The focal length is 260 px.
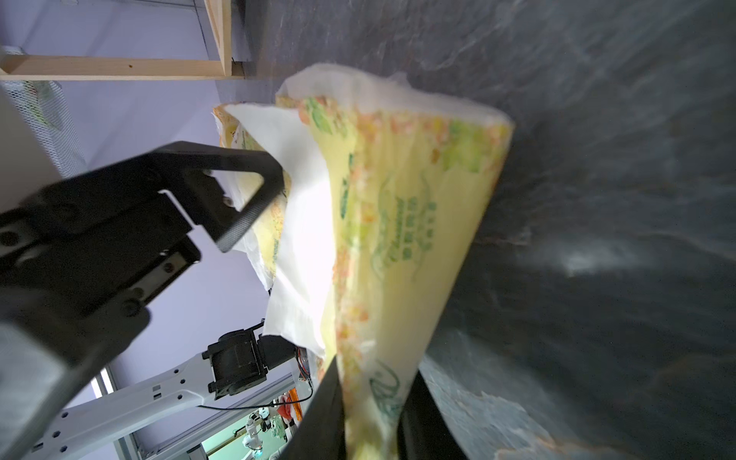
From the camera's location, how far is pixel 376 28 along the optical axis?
103 mm

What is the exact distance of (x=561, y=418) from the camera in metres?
0.077

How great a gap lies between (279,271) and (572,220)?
0.457 feet

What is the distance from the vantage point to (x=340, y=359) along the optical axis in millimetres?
68

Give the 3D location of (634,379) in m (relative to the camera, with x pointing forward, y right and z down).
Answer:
(0.060, 0.062, 0.034)

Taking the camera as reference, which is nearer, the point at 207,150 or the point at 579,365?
the point at 579,365

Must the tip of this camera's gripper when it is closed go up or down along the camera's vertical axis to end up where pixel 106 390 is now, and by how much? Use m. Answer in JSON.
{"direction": "down", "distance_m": 0.298}

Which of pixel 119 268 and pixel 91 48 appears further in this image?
pixel 91 48

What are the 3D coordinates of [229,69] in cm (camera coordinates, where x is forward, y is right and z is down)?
(31.5, -17.2, -17.5)

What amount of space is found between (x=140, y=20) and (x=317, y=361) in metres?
0.888

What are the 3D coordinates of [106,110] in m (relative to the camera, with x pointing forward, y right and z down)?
(0.599, -0.613, -0.244)

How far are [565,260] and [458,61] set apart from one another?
6.0cm

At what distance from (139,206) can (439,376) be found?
16.7 cm

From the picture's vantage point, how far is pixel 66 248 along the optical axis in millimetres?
103

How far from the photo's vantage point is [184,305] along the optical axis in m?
0.656

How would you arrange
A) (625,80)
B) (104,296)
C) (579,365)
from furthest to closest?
(104,296) > (579,365) > (625,80)

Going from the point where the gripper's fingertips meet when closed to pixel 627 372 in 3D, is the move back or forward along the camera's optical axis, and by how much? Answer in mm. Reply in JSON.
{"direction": "back", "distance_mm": 34}

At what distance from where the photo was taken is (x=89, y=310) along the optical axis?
4.34 inches

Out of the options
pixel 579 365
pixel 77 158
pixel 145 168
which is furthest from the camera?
pixel 77 158

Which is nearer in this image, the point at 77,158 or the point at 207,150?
the point at 207,150

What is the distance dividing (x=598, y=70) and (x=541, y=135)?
0.049ft

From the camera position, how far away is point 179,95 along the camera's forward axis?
0.666m

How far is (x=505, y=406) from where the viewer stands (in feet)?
0.311

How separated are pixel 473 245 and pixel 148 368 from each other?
33.42 inches

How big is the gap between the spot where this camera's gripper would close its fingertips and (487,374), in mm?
45

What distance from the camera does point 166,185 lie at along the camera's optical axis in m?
0.144

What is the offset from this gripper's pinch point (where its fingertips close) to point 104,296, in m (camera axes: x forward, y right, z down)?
(0.019, -0.118, -0.020)
